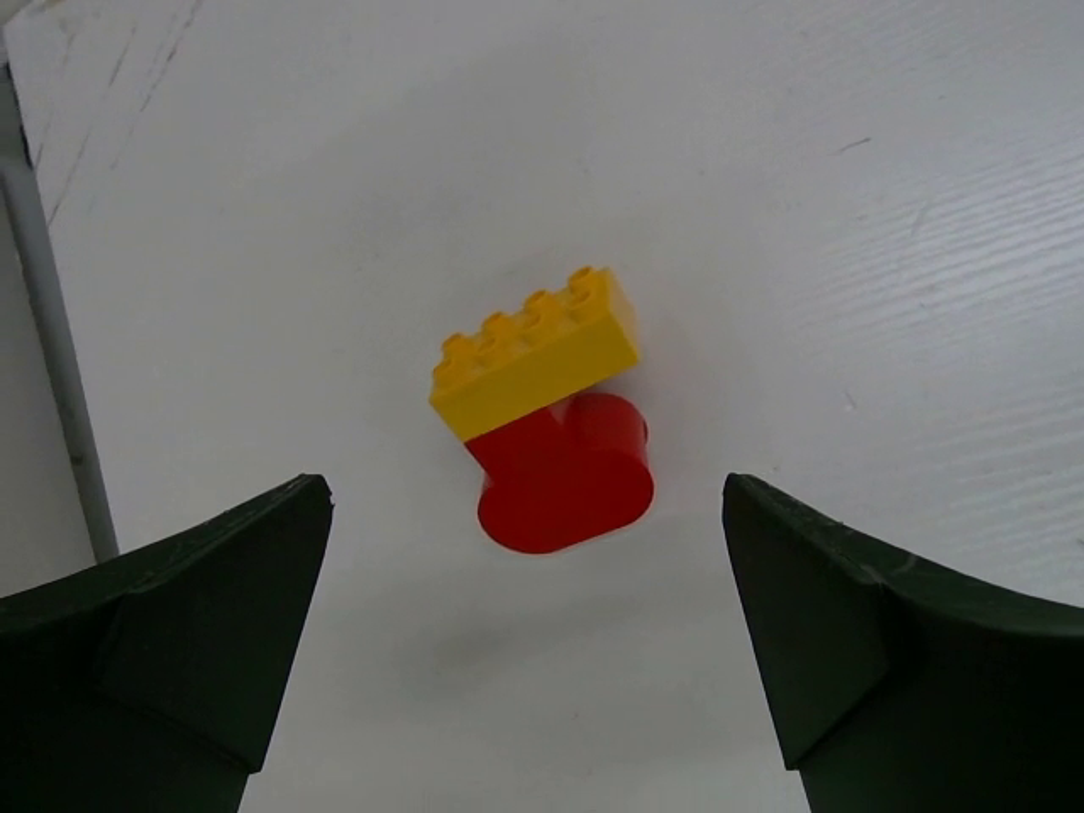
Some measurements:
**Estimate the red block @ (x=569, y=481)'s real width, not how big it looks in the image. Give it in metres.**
Probably around 0.061 m.

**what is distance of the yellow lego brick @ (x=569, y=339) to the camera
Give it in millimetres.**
It's 188 mm away.

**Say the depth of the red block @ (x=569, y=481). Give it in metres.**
It's 0.219 m away.

